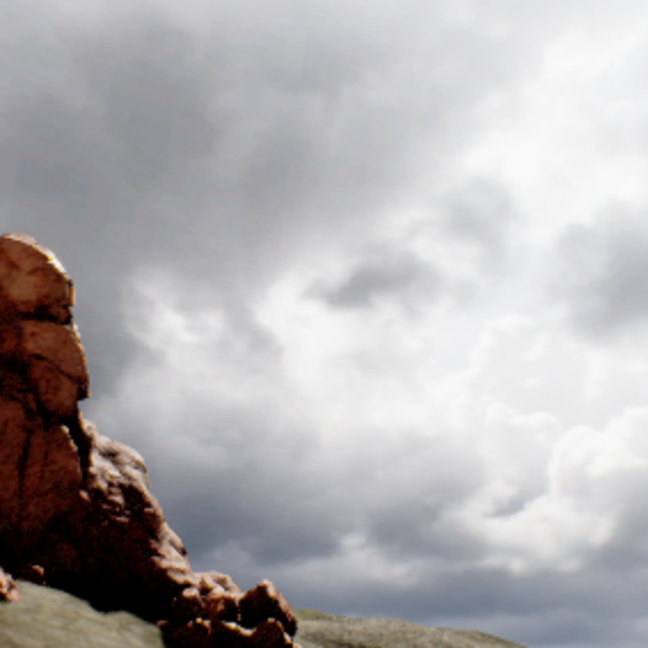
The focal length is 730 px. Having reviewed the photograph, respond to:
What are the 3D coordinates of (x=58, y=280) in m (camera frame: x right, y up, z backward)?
(-6.44, 1.01, -17.74)

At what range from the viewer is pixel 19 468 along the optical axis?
16.2 metres

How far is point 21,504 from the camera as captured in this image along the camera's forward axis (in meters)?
16.2

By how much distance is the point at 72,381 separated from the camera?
58.2 ft

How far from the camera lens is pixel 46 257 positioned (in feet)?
57.9

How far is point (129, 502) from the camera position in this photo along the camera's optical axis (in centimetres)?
1934

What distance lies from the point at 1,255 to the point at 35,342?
254 centimetres

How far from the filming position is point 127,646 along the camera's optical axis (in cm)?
1377

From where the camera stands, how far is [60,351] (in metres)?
17.5

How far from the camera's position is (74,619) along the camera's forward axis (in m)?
14.1

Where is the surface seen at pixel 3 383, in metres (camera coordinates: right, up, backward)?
(-7.26, -1.39, -16.58)

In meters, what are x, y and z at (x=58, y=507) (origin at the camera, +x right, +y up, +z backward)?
(-6.21, -4.32, -17.11)

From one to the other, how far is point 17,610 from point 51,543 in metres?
3.50

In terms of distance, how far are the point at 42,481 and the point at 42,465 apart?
36 centimetres

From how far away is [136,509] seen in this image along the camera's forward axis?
18.9 m
